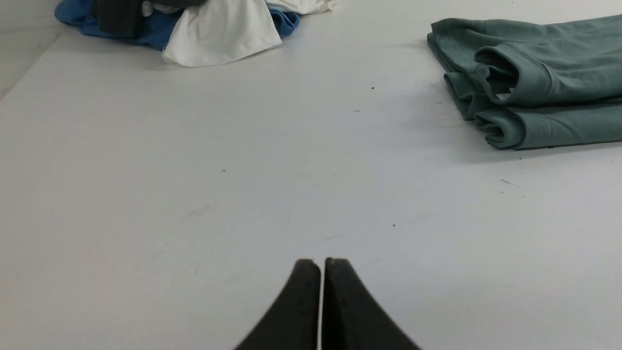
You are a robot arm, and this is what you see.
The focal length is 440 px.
<question>Which is farther out, the surface at x=0, y=177 or the surface at x=533, y=203?</question>
<answer>The surface at x=0, y=177.</answer>
<question>how far is the surface at x=0, y=177 from the surface at x=545, y=85 in real life</question>
<answer>46.1 centimetres.</answer>
<question>Checking: how far is the surface at x=105, y=223 from my camera right now?</question>
<answer>32.8 centimetres.</answer>
